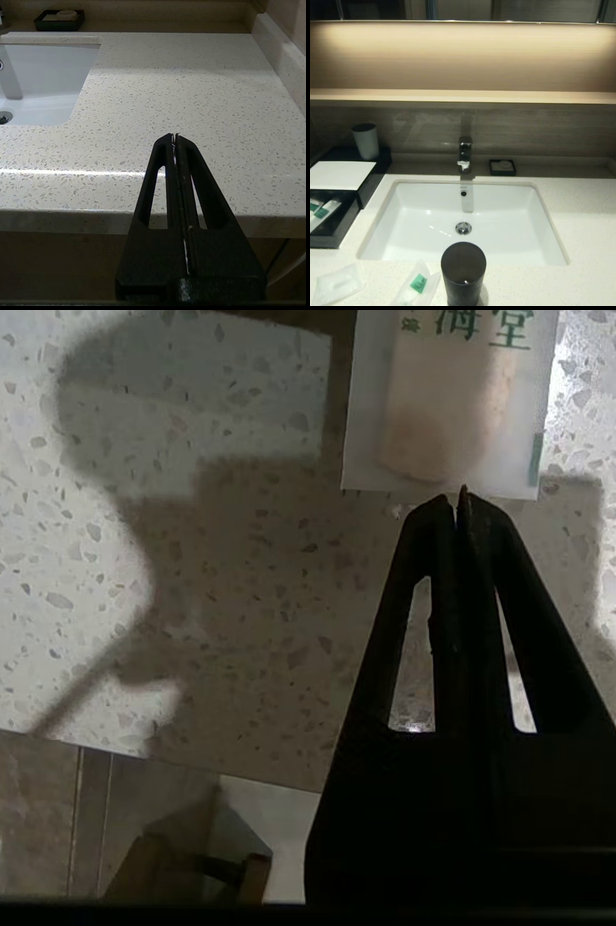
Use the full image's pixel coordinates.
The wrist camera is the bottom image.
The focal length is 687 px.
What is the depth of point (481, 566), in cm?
10.8
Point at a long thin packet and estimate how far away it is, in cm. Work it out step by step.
Pixel: (456, 324)
Endpoints: (357, 316), (556, 335)
Span in pixels = √((556 − 357)² + (335 − 316)²) = 200 px
Physical span ≈ 3.5 cm
Depth = focal length × physical span ÷ span in pixels = 687 × 3.5 ÷ 200 = 12.0 cm
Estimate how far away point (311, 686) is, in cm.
19.2
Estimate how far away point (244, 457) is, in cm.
17.2
